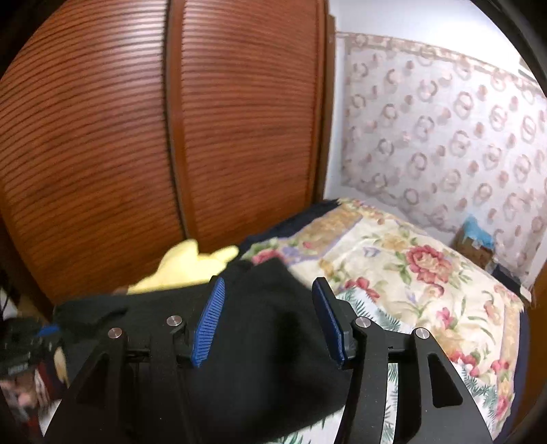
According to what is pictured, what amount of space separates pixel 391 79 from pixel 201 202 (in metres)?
1.71

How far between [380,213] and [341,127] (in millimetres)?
1056

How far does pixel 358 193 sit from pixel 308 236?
125.1 cm

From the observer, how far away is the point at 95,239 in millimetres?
509

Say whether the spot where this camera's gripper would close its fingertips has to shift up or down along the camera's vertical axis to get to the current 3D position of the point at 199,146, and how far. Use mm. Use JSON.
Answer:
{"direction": "up", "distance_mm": 294}

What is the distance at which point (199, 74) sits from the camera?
49.3 cm

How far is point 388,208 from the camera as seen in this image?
1657 millimetres

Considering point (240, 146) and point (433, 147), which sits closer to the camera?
point (240, 146)

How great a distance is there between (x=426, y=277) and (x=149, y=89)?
1.21 meters

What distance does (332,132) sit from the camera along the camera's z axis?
1782mm

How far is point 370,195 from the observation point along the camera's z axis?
5.792 feet

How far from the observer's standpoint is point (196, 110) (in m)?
0.55

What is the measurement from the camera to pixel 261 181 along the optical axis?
33.98 inches

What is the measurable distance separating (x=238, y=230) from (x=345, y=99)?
156.8 centimetres

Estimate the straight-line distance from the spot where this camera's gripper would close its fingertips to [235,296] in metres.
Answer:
0.10

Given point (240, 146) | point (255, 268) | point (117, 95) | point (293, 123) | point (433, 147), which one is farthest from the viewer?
point (433, 147)

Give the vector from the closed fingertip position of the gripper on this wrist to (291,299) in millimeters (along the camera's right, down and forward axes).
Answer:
(23, 34, 69)

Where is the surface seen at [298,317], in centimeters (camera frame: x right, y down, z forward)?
(2.9, 8.2, 17.8)

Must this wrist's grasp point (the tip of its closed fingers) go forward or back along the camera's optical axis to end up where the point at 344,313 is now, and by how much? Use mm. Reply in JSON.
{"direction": "back", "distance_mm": 46}

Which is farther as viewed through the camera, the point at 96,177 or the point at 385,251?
the point at 385,251

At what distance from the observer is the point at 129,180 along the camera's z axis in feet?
1.73

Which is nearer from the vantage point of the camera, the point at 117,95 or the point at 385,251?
the point at 117,95

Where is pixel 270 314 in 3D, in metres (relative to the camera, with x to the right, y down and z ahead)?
(0.003, 0.082, 0.187)

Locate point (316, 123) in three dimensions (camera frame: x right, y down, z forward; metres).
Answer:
(0.239, -0.499, 0.917)

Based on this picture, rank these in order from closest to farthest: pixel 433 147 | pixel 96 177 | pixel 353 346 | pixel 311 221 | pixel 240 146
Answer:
1. pixel 353 346
2. pixel 96 177
3. pixel 240 146
4. pixel 311 221
5. pixel 433 147

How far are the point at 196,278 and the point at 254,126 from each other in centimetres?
56.7

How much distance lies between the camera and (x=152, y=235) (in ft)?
2.15
